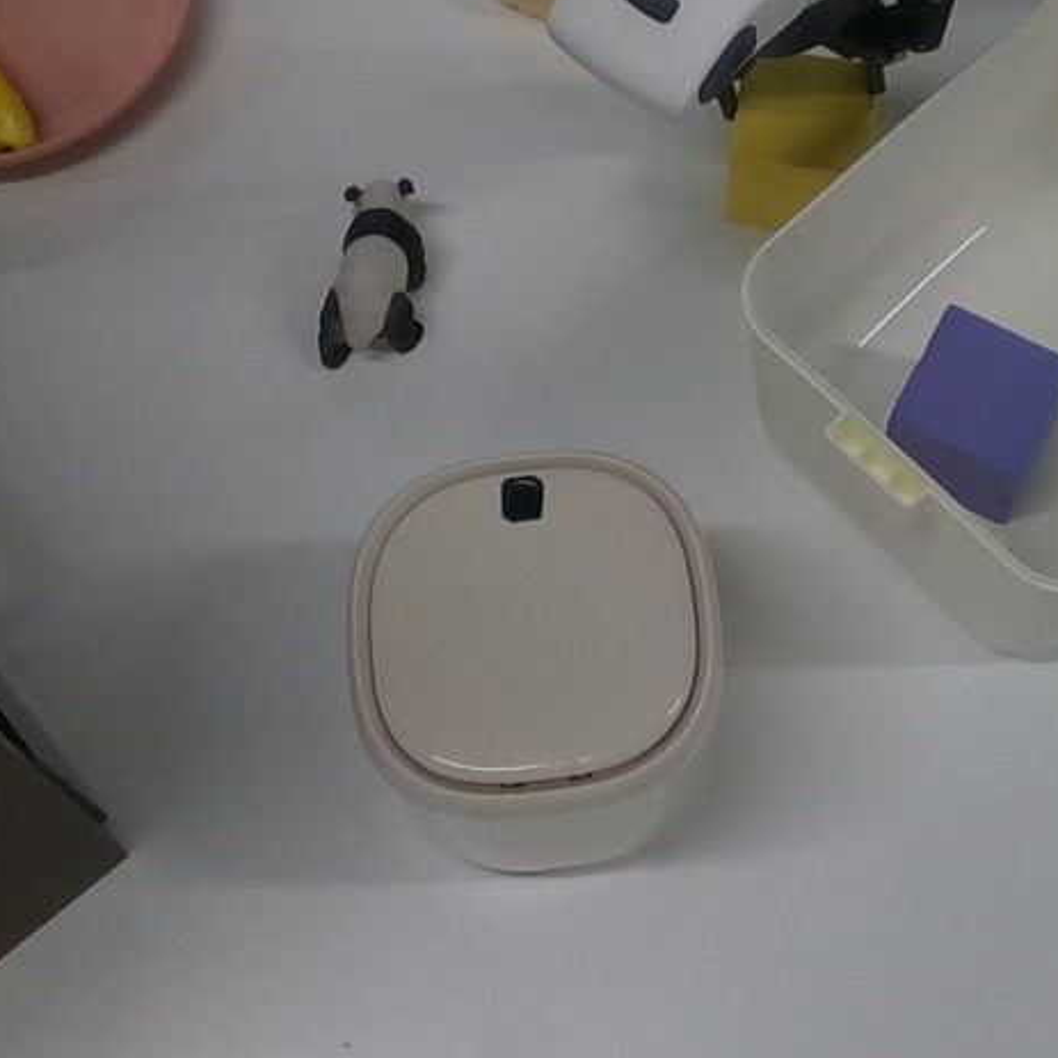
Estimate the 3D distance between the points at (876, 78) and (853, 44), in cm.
5.9
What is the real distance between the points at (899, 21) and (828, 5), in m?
0.11
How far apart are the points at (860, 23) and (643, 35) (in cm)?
16.5
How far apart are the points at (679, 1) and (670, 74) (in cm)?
2.6
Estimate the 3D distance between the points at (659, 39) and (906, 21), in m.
0.19
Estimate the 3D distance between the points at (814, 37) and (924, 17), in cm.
7.4
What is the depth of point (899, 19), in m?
0.87
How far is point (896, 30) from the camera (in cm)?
86.8
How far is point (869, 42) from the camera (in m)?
0.85
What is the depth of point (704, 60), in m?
0.71
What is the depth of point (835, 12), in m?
0.78
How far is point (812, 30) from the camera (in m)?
0.78
